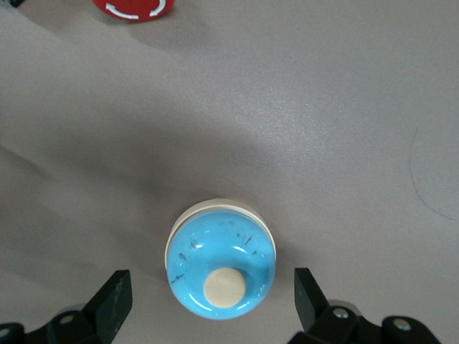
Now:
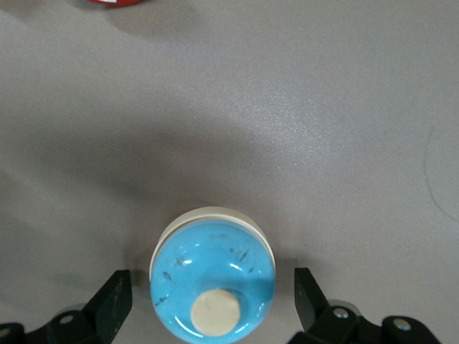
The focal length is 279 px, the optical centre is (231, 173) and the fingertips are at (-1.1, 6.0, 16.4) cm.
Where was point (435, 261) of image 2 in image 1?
[419, 249]
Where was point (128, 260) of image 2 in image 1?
[144, 246]
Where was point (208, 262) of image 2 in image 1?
[218, 245]
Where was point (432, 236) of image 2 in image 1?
[416, 227]
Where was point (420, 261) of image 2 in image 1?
[405, 249]
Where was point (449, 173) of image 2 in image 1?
[431, 170]
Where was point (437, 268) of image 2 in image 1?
[420, 255]
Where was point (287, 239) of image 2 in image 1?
[286, 227]
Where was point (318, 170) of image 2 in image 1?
[314, 166]
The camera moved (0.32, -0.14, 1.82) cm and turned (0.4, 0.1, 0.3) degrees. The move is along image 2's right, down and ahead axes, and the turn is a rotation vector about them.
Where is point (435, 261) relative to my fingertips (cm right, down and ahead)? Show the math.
In image 1: (419, 249)
Lens distortion: small
With the camera's turn undone = (419, 249) rotated by (-0.4, -0.1, -0.3) degrees = (419, 250)
Disparity in x = 419 - 435 = -16 px
Pixels from centre = 419 - 231 = 188 px
Depth = (focal length × move right - pixels from centre × move ahead) / disparity = (279 × 0.32 - 188 × 1.82) / (-16) = (89.28 - 342.16) / (-16) = -252.88 / (-16) = 15.8 cm
Right of the camera ≈ 11.8 cm
Down from the camera ≈ 5.1 cm
Offset = (right, down, depth) - fingertips = (11.8, 5.1, 15.8) - (-1.1, 6.0, 16.4) = (12.9, -0.9, -0.6) cm
Would the fingertips close on that exact spot? no
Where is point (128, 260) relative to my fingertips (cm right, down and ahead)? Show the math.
In image 1: (144, 246)
Lens distortion: small
With the camera's turn undone = (144, 246) rotated by (-0.4, -0.1, -0.3) degrees = (144, 249)
Disparity in x = 144 - 128 = 16 px
Pixels from centre = 144 - 231 = -87 px
Depth = (focal length × move right - pixels from centre × move ahead) / disparity = (279 × 0.32 - (-87) × 1.82) / 16 = (89.28 - (-158.34)) / 16 = 247.62 / 16 = 15.5 cm
Right of the camera = (x - centre x) × depth / focal length = (128 - 231) × 15.5 / 279 = -5.7 cm
Down from the camera = (y - centre y) × depth / focal length = (260 - 173) × 15.5 / 279 = 4.8 cm
Offset = (right, down, depth) - fingertips = (-5.7, 4.8, 15.5) - (-1.1, 6.0, 16.4) = (-4.6, -1.2, -0.9) cm
Would the fingertips close on that exact spot? maybe
